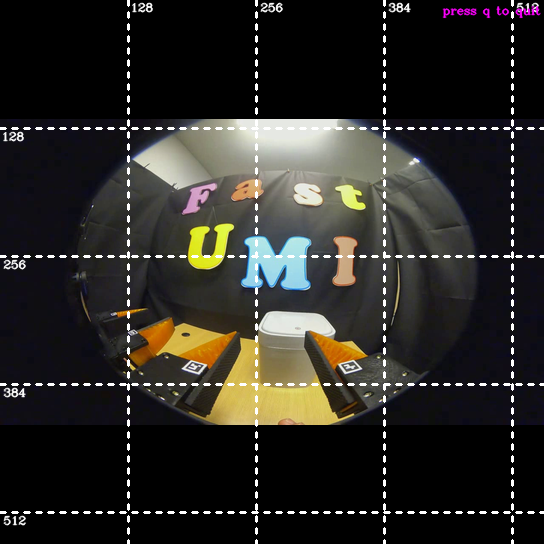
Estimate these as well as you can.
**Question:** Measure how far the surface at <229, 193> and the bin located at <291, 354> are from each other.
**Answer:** 101.6 cm

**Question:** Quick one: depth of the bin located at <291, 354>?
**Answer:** 26.5 cm

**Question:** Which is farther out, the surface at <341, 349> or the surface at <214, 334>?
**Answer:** the surface at <214, 334>

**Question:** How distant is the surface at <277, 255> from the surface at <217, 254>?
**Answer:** 32.8 cm

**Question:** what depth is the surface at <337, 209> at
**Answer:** 64.4 cm

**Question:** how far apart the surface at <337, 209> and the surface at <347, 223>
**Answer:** 11.3 cm

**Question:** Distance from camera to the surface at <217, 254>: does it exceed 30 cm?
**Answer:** yep

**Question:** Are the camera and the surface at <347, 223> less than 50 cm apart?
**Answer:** nope

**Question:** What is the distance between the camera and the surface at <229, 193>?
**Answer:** 71.7 cm

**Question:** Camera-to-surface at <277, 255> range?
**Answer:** 65.7 cm

